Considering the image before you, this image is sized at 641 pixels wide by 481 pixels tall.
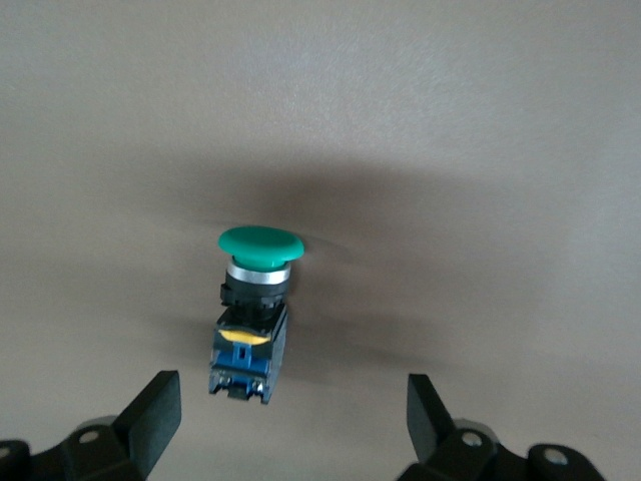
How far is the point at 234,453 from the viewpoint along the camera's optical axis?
0.759ft

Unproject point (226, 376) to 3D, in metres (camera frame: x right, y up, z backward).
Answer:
(-0.044, -0.062, -0.179)

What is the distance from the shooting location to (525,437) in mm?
217

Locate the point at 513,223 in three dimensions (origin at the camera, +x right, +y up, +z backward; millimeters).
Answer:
(93, 9, -188)

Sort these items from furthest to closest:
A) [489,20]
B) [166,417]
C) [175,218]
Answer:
1. [175,218]
2. [489,20]
3. [166,417]

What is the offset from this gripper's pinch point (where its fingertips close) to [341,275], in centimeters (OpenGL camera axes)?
(2.0, 4.3, -3.5)

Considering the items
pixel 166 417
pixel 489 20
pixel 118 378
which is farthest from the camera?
pixel 118 378

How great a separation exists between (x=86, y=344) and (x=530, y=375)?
0.247 meters

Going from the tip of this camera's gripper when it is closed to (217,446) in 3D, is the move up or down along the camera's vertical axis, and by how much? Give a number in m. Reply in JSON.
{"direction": "down", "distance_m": 0.063}

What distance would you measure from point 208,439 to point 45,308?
11.9 cm

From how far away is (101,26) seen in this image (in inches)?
6.93

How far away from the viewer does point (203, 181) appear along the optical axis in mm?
191

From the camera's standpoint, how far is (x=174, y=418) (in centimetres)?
14.5

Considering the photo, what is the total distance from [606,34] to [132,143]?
0.220 metres

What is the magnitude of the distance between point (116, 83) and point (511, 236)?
204 millimetres

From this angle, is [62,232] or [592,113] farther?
[62,232]

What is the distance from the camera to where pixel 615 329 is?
7.79 inches

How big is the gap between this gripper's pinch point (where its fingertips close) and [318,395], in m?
0.061

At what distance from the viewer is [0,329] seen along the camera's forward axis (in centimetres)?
21.9

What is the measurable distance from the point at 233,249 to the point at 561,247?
0.516 ft

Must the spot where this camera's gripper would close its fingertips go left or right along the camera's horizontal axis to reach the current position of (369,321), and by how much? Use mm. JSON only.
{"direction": "right", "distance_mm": 35}

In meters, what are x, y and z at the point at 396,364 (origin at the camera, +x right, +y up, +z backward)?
(0.040, -0.066, -0.210)

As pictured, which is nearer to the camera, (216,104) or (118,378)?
(216,104)

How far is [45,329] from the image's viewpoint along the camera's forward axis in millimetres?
217

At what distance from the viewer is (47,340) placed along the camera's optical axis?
0.219m

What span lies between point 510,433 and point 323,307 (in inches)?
5.11

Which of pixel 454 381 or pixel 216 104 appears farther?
pixel 454 381
